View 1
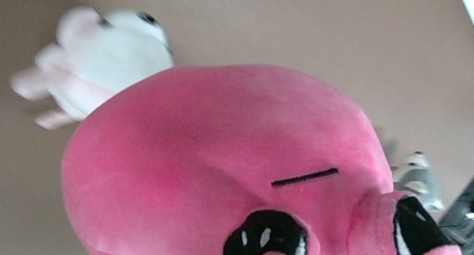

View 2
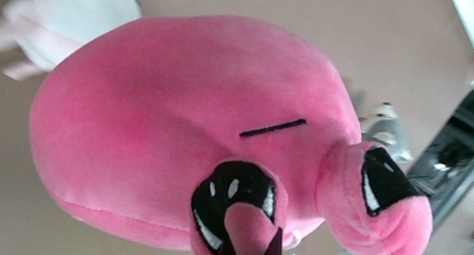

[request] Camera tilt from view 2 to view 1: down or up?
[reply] Up
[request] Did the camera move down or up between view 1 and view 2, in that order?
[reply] Down
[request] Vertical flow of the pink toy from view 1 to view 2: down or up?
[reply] Up
